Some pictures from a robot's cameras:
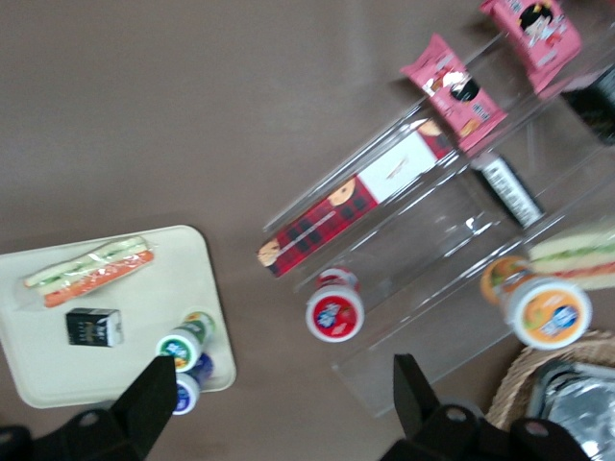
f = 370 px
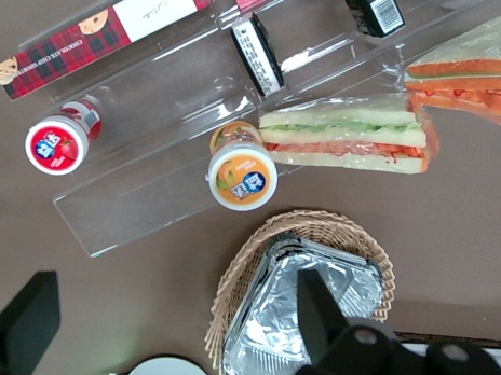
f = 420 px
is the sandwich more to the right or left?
right
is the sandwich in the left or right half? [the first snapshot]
left
